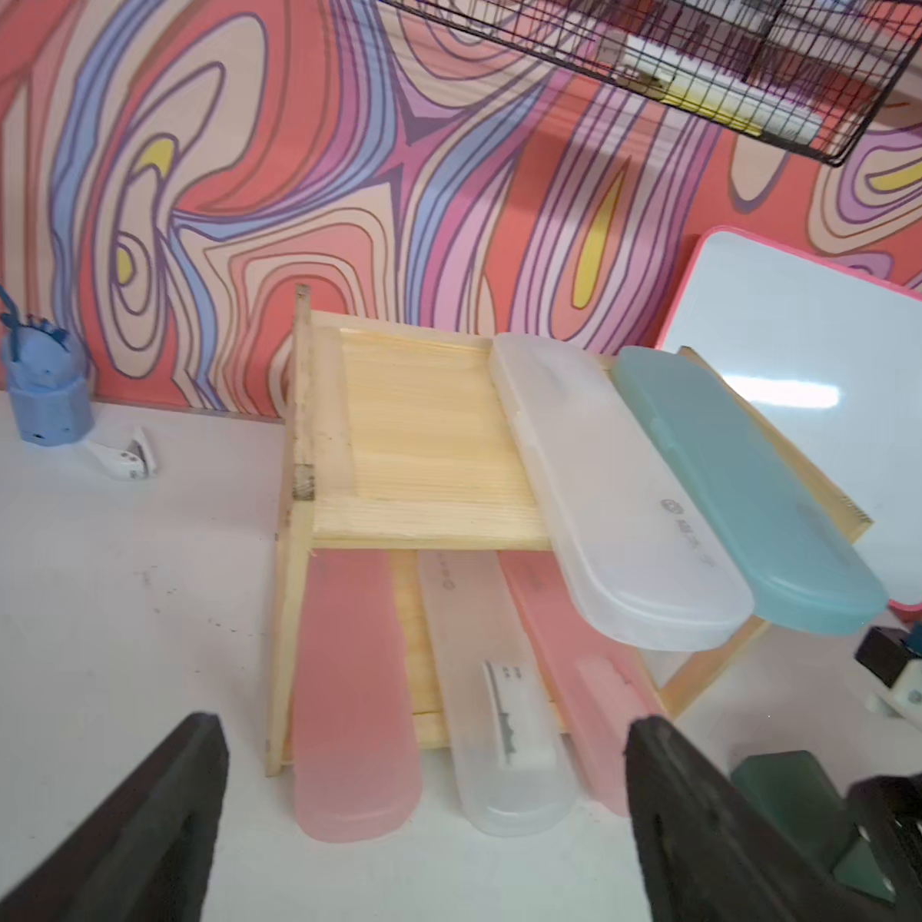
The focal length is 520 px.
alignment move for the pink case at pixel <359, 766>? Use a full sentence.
To line the gripper up with the pink case at pixel <359, 766>, it should move 4.3 cm left and 20.8 cm down.
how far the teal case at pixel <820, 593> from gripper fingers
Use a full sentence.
The separation between the fingertips and the teal case at pixel <820, 593> measures 21.0 cm.
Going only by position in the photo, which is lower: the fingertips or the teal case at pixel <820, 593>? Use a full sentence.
In the photo, the fingertips appear lower than the teal case at pixel <820, 593>.
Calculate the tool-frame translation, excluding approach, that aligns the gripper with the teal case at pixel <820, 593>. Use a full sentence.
The alignment correction needed for the teal case at pixel <820, 593> in the end effector's frame is 16.7 cm right and 6.3 cm down.
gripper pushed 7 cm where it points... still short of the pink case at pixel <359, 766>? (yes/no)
Yes
